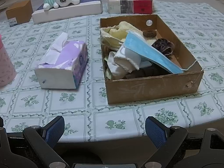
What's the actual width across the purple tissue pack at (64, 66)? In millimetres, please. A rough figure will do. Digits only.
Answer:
105
